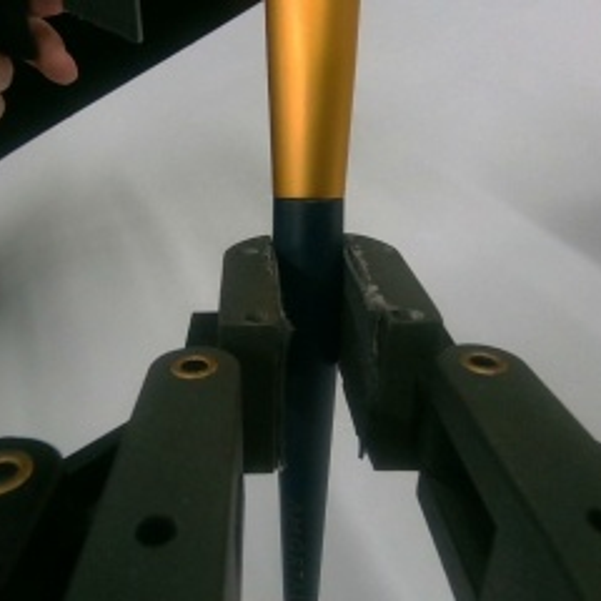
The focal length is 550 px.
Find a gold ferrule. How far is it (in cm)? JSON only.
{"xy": [314, 28], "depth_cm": 7.6}
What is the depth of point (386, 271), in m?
0.09
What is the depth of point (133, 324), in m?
0.28
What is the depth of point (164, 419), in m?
0.06
